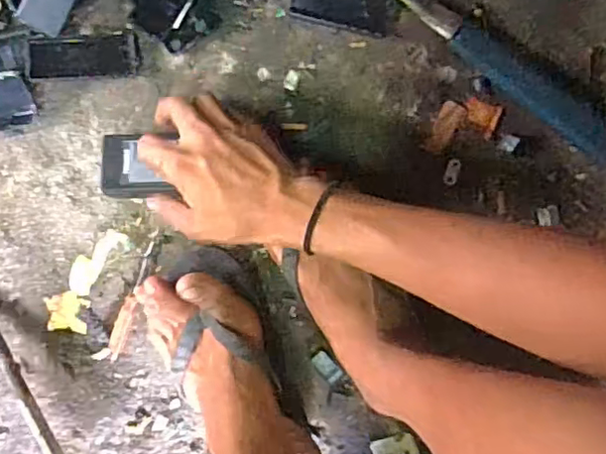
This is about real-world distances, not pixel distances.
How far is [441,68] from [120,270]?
34.2 cm

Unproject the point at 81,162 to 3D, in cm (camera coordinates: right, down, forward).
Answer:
(-20.1, -6.0, 52.7)

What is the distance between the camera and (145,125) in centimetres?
52.5

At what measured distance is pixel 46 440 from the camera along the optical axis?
0.518 meters

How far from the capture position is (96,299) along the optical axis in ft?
1.809

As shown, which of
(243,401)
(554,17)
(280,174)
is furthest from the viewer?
(554,17)

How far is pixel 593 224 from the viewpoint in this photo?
1.917 ft

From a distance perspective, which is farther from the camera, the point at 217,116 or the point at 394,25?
the point at 394,25

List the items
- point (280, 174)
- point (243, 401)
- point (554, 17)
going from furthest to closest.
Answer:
point (554, 17)
point (243, 401)
point (280, 174)

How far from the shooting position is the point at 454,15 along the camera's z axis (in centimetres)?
53.5

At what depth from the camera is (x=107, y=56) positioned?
1.655ft

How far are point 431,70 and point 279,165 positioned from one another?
0.647 ft

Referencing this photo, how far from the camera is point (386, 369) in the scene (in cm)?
45.9

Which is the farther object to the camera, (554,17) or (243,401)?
(554,17)

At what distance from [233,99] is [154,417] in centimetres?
30.9

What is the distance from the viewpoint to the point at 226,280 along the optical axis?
51.7 cm

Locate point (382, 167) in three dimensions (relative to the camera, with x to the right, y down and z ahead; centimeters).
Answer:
(7.0, -5.7, 55.7)

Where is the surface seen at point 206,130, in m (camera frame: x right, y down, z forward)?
(-0.072, -0.073, 0.439)

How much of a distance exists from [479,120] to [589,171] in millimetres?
110

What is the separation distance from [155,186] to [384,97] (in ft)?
0.720

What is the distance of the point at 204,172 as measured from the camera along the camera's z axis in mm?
426

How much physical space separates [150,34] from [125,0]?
0.114 ft

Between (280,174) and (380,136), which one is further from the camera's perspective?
(380,136)
